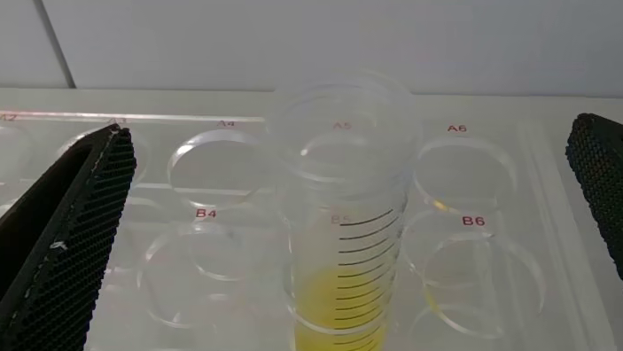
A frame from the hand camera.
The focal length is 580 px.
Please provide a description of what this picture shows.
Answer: A clear graduated tube containing yellow liquid stands in a transparent rack with red position labels, between the black fingers of a gripper.
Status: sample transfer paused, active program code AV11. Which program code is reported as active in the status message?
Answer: Program code AV11
Depth reading at the yellow tube seen at [346, 253]?
Answer: 5 inches
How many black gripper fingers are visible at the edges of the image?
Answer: Two black gripper fingers are visible.
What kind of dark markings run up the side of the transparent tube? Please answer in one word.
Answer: Lines
Work out how far pixel [166, 196] is from the camera's viewpoint.
Answer: 10 inches
